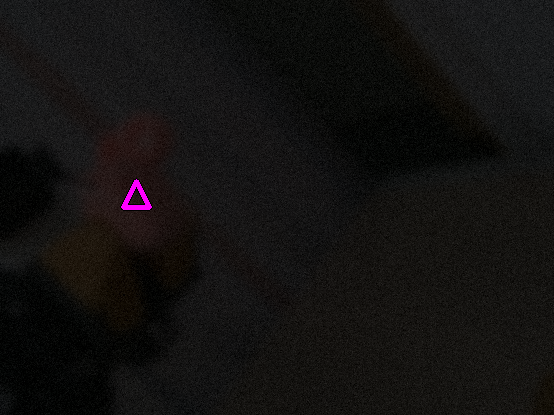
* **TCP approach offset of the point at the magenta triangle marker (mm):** 130
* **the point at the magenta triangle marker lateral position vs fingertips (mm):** left 44
